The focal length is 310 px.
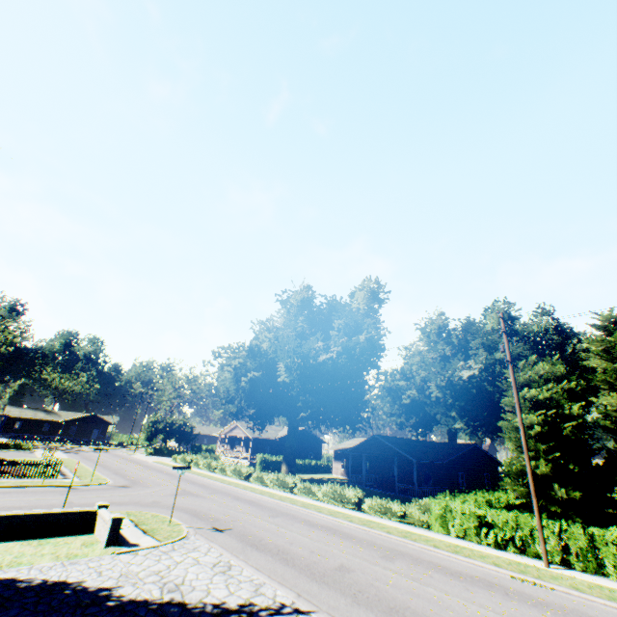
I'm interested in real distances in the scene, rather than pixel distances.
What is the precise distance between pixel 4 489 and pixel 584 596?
98.1 feet

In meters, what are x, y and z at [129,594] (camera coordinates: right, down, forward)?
(-4.84, 7.74, 8.35)

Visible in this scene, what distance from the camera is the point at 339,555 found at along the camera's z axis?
12.7 m

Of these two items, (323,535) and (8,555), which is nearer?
(8,555)

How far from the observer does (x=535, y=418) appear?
80.5 feet

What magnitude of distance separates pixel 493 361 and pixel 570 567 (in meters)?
31.2

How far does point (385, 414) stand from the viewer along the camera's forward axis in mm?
57875

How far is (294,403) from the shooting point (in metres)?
33.9

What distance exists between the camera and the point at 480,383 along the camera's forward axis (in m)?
42.4

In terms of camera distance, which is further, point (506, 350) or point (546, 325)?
point (546, 325)

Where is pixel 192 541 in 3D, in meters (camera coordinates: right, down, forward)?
(-4.81, 9.65, 12.78)

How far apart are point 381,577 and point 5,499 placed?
785 inches

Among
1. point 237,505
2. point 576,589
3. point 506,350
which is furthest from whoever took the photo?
point 237,505

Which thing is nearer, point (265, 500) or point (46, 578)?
point (46, 578)

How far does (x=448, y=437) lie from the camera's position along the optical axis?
49562mm

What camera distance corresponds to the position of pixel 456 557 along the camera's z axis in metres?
13.8

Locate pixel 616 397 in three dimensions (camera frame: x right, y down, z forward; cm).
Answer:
(3626, 1050, 3631)

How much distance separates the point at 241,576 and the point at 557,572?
514 inches

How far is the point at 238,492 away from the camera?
84.5 ft

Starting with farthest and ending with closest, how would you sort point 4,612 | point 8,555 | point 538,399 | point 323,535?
point 538,399 → point 323,535 → point 8,555 → point 4,612

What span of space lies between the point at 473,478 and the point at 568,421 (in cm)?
1160

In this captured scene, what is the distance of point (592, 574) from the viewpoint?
13.0 meters

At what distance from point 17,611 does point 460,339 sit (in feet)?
174
